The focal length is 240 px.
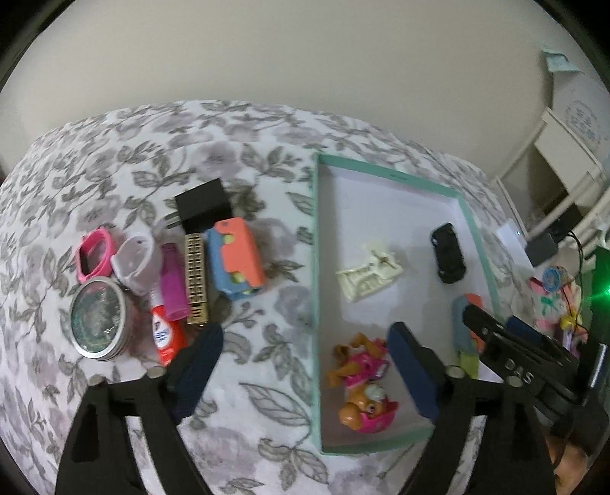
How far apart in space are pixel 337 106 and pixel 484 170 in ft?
1.374

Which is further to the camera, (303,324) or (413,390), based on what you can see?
(303,324)

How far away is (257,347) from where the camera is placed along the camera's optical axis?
0.175 m

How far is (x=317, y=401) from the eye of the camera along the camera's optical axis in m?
0.141

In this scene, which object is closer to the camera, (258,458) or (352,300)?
(258,458)

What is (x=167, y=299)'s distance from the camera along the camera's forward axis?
0.155 meters

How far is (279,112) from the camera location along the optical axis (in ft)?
1.117

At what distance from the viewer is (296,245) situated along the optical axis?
0.737ft

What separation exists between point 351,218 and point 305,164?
0.097m

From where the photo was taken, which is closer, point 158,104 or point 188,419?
point 188,419

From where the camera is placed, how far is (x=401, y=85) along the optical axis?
315mm

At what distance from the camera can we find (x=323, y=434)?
148 mm

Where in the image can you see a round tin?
(99, 318)

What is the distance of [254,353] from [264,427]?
6.2 centimetres

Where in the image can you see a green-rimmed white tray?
(320,244)

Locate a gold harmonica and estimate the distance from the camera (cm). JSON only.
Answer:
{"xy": [196, 280], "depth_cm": 17.2}

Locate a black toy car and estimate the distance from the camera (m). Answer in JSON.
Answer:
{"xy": [448, 253], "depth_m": 0.230}

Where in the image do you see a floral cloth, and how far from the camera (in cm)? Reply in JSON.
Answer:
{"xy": [153, 152], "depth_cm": 25.6}

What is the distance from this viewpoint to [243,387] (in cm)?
15.8

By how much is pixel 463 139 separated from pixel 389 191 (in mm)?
323

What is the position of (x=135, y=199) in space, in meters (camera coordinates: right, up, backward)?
(-0.197, 0.073, -0.215)

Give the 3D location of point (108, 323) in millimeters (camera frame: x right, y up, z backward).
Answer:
(-152, -48, -131)
